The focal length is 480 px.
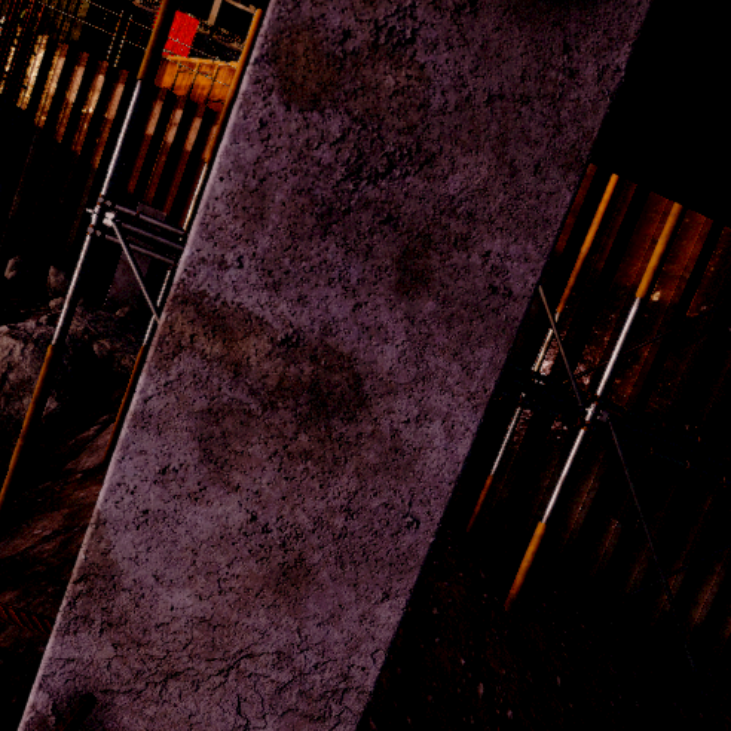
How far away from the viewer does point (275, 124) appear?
851mm

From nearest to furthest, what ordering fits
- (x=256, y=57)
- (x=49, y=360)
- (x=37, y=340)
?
(x=256, y=57) < (x=49, y=360) < (x=37, y=340)

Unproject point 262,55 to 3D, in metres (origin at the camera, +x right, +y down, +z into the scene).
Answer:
(-0.17, -0.51, 0.85)

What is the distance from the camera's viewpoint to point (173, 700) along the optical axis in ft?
2.88

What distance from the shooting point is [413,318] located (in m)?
0.87

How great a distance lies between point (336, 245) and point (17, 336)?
6529mm

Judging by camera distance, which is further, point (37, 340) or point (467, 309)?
point (37, 340)

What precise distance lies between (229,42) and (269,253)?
6134cm

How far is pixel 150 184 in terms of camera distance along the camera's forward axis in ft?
43.1

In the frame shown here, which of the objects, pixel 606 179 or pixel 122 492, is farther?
pixel 606 179

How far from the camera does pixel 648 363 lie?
5.37 metres

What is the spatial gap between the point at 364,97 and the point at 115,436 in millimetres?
5160

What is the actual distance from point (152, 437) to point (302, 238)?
17.4 inches

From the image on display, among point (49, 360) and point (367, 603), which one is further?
point (49, 360)

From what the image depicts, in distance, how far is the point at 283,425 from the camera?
0.87 meters

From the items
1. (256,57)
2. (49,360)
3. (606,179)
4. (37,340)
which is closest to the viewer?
(256,57)

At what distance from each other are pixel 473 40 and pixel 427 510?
2.73ft

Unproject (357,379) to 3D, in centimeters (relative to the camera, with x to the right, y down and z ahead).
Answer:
(-1, 3, 87)

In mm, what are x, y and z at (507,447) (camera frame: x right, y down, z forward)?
(1613, 943, 5222)

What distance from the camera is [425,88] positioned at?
0.85 meters

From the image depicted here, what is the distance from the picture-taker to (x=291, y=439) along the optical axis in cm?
87

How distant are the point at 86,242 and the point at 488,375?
3611 millimetres

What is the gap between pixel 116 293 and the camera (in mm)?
10715
